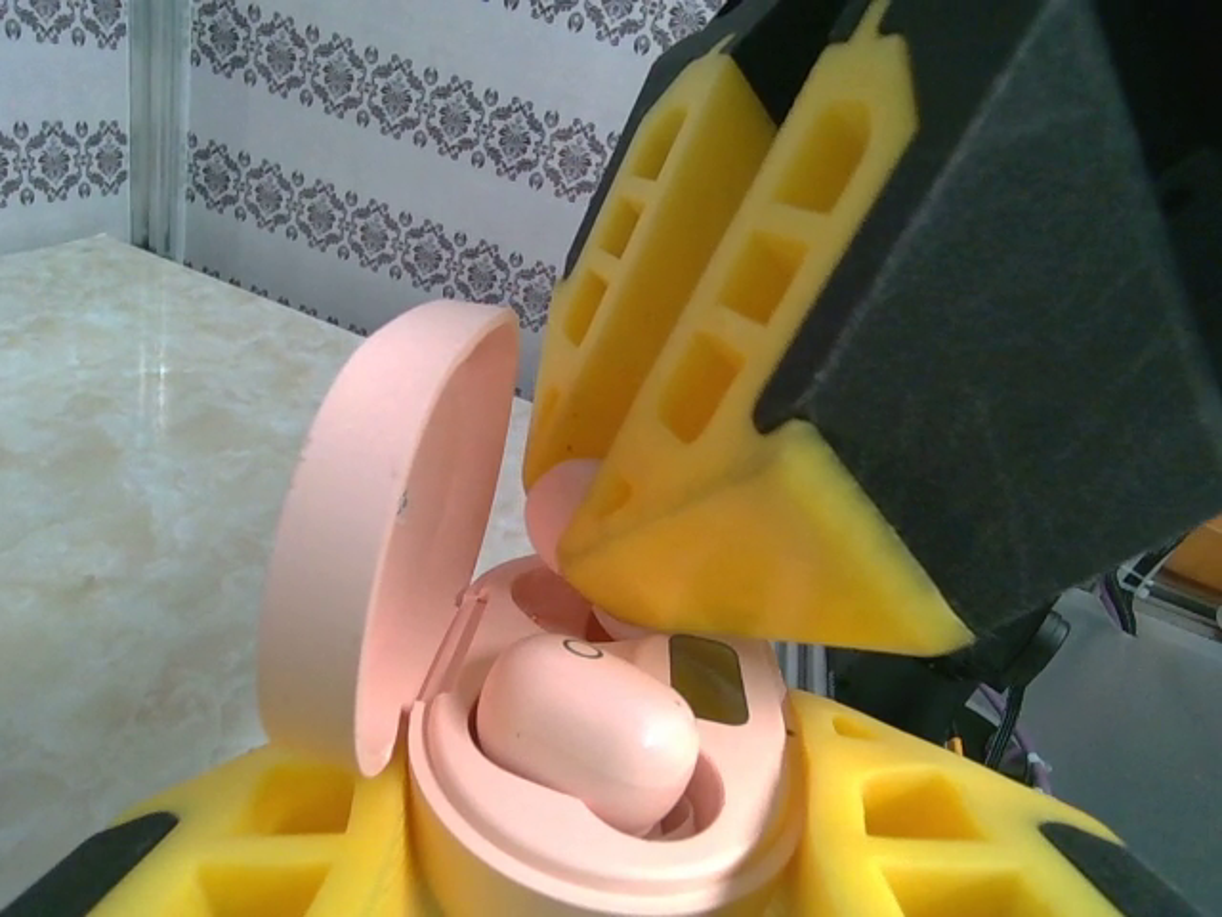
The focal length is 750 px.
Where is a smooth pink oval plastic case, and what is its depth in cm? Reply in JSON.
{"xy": [396, 648], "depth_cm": 7.5}
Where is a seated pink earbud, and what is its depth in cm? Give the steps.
Pixel: (569, 717)
Edges: (488, 674), (690, 781)
Apparent size = sqrt((690 - 488)^2 + (781 - 674)^2) = 229 px
Physical size ≈ 2.1 cm
Depth = focal length * physical size / apparent size = 750 * 2.1 / 229 = 6.9 cm
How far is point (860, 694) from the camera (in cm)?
45.5
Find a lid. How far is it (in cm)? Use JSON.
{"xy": [388, 505], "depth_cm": 5.3}
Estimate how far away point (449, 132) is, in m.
0.694
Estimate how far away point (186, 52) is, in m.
0.718
